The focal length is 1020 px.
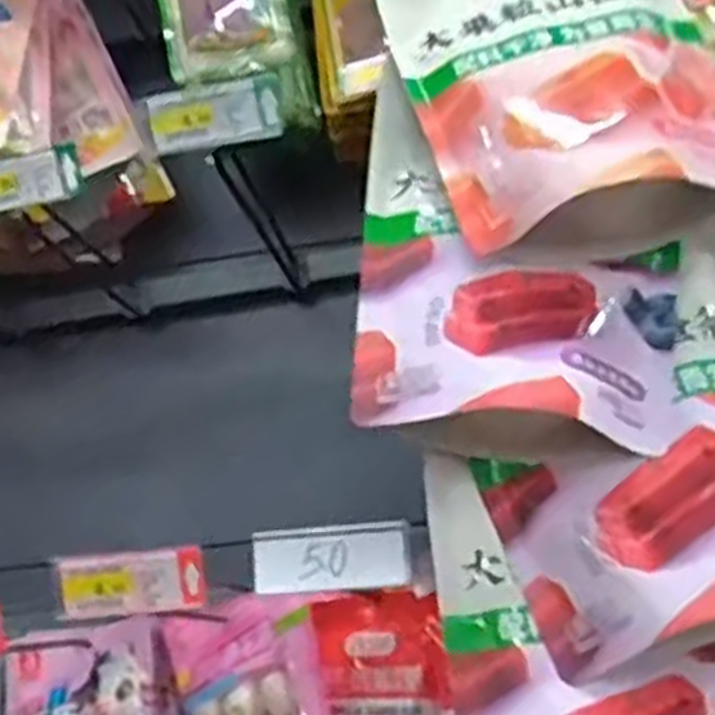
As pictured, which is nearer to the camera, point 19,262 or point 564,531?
point 564,531

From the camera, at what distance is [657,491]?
1.785 feet

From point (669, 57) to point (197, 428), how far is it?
2.219ft

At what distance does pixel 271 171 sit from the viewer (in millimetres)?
1044

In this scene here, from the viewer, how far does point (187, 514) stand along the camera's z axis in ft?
3.905

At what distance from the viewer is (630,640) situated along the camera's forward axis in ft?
1.665

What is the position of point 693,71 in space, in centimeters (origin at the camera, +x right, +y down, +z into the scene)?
(21.8, -18.5, 66.5)

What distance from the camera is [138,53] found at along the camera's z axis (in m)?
1.244

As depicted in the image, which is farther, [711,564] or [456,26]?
[456,26]

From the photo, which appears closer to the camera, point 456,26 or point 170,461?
point 456,26

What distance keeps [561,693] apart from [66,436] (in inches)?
31.02

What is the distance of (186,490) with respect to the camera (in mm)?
1181

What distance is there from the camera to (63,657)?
896 millimetres

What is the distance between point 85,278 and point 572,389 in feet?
2.260

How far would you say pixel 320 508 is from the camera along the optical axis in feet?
3.727

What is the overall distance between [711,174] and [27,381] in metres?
0.807

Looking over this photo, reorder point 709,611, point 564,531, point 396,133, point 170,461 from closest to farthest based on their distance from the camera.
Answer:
point 709,611
point 564,531
point 396,133
point 170,461

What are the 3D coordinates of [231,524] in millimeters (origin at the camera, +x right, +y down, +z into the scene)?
(-147, 195, 1184)

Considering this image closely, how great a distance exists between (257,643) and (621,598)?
41.1cm

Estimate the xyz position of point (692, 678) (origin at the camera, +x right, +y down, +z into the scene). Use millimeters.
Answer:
(180, 172, 542)

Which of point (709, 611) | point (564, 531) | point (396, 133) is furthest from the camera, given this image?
point (396, 133)

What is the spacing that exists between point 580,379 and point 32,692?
0.614 metres

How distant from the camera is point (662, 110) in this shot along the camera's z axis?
61.9cm
